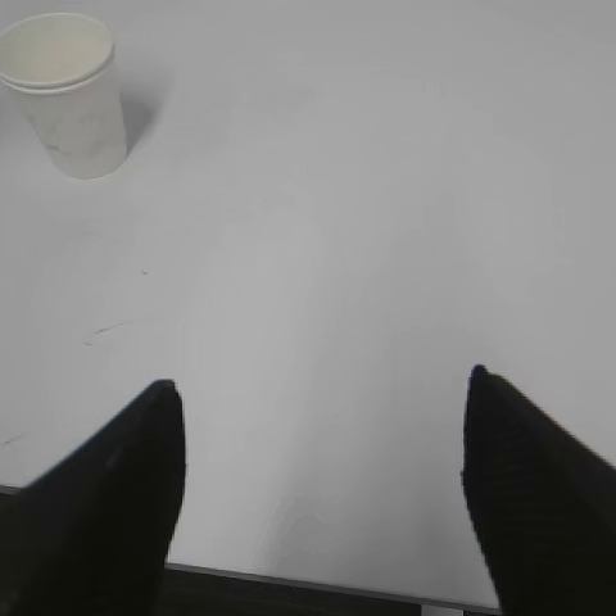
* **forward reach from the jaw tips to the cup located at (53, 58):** 34.0cm.
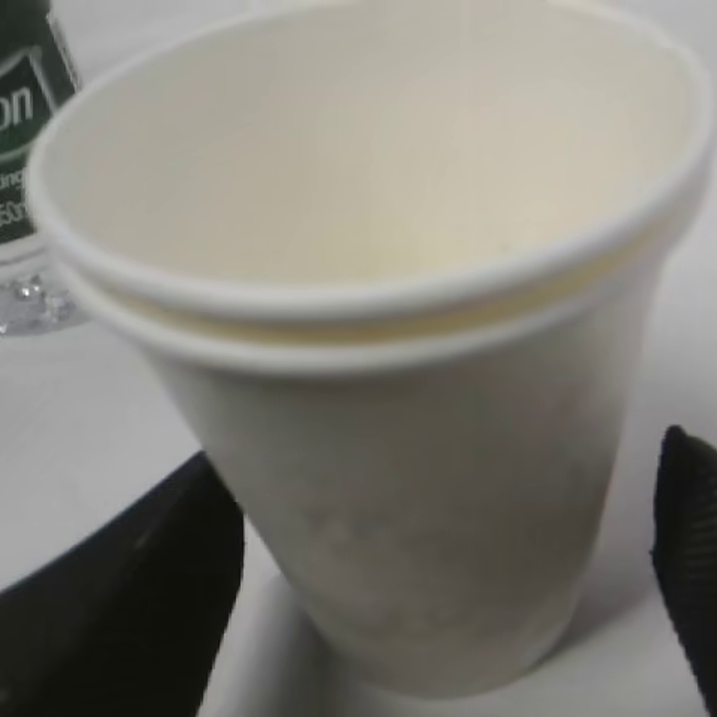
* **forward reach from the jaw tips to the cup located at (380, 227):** 2.5cm.
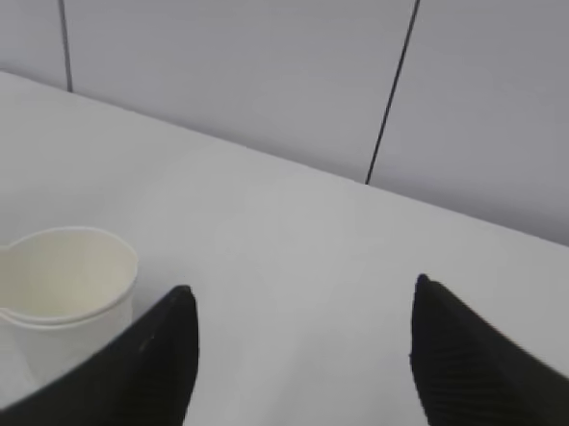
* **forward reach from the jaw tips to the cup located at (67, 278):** 14.5cm.
